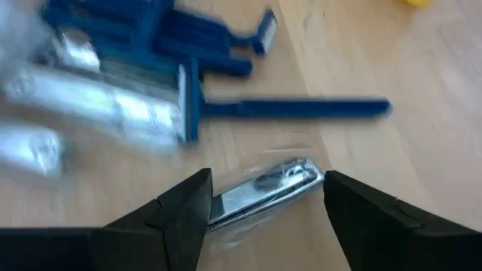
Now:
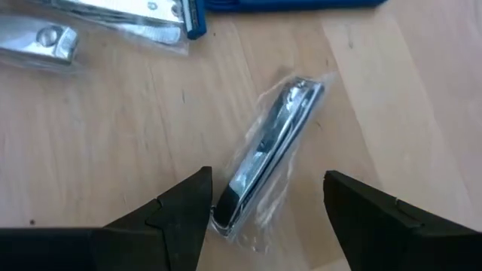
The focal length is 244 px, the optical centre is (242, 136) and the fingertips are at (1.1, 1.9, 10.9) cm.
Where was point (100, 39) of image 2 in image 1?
[92, 145]
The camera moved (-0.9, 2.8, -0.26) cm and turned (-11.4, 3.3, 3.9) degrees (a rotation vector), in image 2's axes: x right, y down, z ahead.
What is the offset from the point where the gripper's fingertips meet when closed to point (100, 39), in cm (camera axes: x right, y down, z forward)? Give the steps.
Same point in image 1: (92, 145)
Lens distortion: small
Without the rotation = (92, 145) rotated by (11.4, -3.3, -3.9) degrees = (70, 107)
Disparity in y = 107 - 39 = 68 px
Pixels from centre = 107 - 136 = -29 px
Depth = (focal length × move down - pixels from centre × move ahead) / disparity = (244 × 2.8 - (-29) × (-0.26)) / 68 = (683.2 - 7.54) / 68 = 675.66 / 68 = 9.9 cm
Right of the camera = (x - centre x) × depth / focal length = (100 - 242) × 9.9 / 244 = -5.8 cm
Down from the camera = (y - centre y) × depth / focal length = (39 - 136) × 9.9 / 244 = -3.9 cm
From the fingertips = (right, down, depth) - fingertips = (-5.8, -3.9, 9.9) - (1.1, 1.9, 10.9) = (-6.9, -5.8, -1.0) cm
Is that point where the fingertips would close? no
